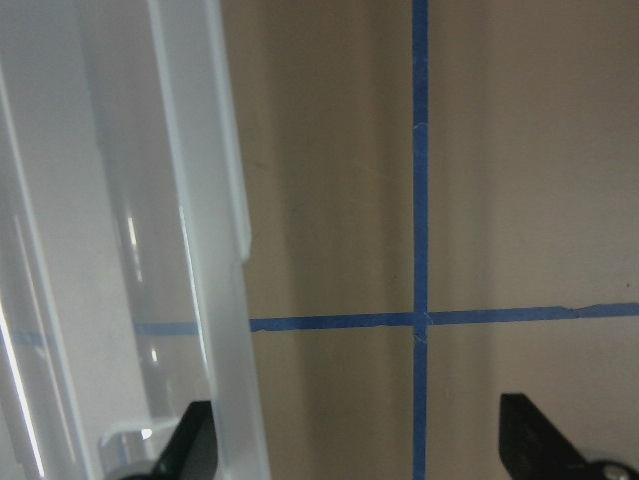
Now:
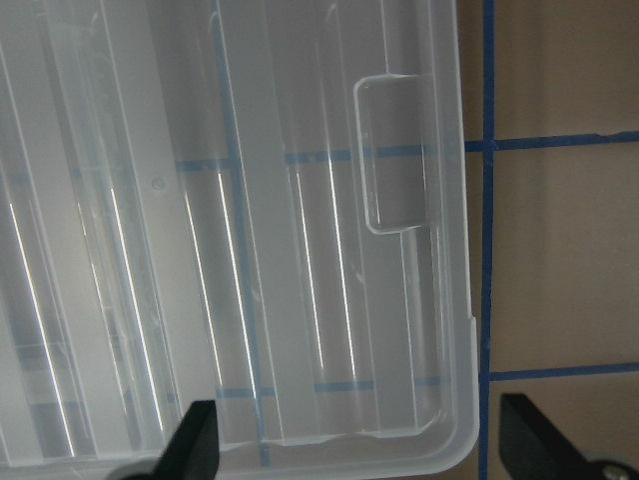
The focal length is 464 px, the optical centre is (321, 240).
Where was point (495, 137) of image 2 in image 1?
[429, 309]
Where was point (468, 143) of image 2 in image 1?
[394, 316]
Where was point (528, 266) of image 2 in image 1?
[472, 461]
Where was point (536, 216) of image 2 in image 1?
[483, 404]
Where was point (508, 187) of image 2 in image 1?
[447, 369]
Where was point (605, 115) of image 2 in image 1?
[573, 284]
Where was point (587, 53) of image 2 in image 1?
[551, 208]
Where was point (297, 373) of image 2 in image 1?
out of view
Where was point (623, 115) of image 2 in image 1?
[597, 285]
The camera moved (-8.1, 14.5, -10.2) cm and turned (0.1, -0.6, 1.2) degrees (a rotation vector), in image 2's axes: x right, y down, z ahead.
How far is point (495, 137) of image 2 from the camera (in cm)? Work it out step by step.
Match in image 1: (429, 309)
Lens distortion: small
With the camera's turn undone = (429, 309) rotated by (-0.1, 0.6, -1.2) degrees = (436, 308)
Shift in y = 308 - 137 = 171 px
Pixels from centre = 308 - 240 = 68 px
Depth = (focal length * move down - pixels from centre * move ahead) / shift = (464 * 14.5 - 68 * (-10.2)) / 171 = (6728 - (-693.6)) / 171 = 7421.6 / 171 = 43.4 cm
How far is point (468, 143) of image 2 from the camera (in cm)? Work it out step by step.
Match in image 1: (394, 316)
Lens distortion: small
With the camera's turn undone = (394, 316) rotated by (-0.1, 0.6, -1.2) degrees = (401, 315)
Shift in y = 315 - 143 = 172 px
Pixels from centre = 315 - 240 = 75 px
Depth = (focal length * move down - pixels from centre * move ahead) / shift = (464 * 14.5 - 75 * (-10.2)) / 172 = (6728 - (-765)) / 172 = 7493 / 172 = 43.6 cm
